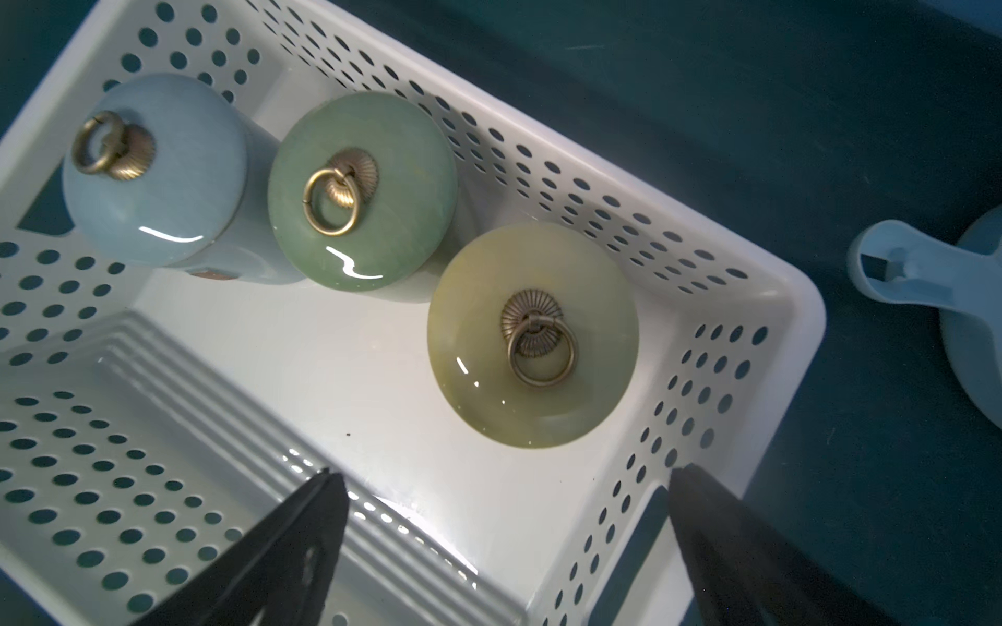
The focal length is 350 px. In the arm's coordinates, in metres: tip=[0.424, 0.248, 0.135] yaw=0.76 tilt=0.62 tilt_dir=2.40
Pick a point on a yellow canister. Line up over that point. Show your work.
Yellow canister: at (477, 347)
Where the gripper would land: (512, 422)
Error right in the image ≈ -0.010 m
Error up in the image ≈ 0.039 m
Image right, in the arm's axes = (cos(yaw), sin(yaw)) = (cos(0.76), sin(0.76)) = (0.725, 0.689)
Image up, in the arm's axes = (-sin(yaw), cos(yaw)) = (-0.689, 0.725)
Move = error right * image right + error up * image up = -0.010 * (0.725, 0.689) + 0.039 * (-0.689, 0.725) = (-0.034, 0.021) m
Goal = tip + move = (0.424, 0.248) + (-0.034, 0.021) = (0.390, 0.269) m
Length of the move = sqrt((-0.034)^2 + 0.021^2) = 0.040 m
Lined up before the move (within 0.02 m)? 0.040 >= 0.02, so no
